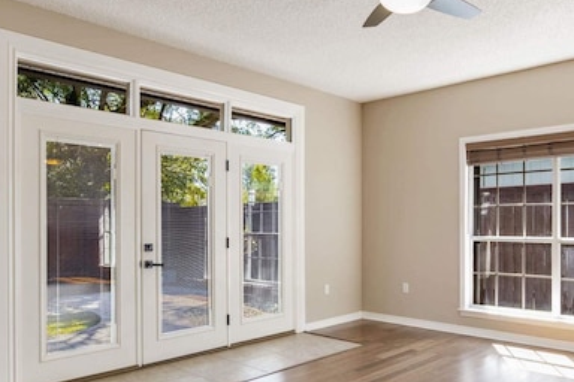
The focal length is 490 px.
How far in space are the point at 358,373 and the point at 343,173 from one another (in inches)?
118

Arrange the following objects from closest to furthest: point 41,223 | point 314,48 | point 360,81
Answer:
point 41,223
point 314,48
point 360,81

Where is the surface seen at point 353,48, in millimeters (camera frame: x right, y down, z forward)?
(634, -1319, 4660)

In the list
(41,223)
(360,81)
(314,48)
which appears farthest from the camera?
(360,81)

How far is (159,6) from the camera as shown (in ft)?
12.9

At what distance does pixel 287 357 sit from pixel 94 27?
11.0 ft

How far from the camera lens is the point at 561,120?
16.0ft

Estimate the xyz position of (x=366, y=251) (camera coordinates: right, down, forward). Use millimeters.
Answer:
(1102, 833, 6542)

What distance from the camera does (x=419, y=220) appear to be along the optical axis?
599 cm

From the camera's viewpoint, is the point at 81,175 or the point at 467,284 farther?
the point at 467,284

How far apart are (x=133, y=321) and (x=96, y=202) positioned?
108 centimetres

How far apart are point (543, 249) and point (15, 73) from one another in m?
5.07

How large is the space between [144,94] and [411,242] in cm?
354

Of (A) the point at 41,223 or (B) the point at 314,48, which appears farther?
(B) the point at 314,48

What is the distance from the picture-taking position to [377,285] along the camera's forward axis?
6382 millimetres

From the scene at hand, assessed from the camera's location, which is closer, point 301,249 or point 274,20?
point 274,20

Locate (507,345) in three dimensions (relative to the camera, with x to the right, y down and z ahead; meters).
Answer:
(2.34, 1.64, 4.87)

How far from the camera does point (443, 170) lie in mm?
5800

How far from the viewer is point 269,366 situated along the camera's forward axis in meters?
4.28

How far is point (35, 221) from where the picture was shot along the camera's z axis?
3.87 metres

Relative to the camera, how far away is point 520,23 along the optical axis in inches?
157

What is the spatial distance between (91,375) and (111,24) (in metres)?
2.91

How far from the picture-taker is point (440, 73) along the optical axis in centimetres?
536
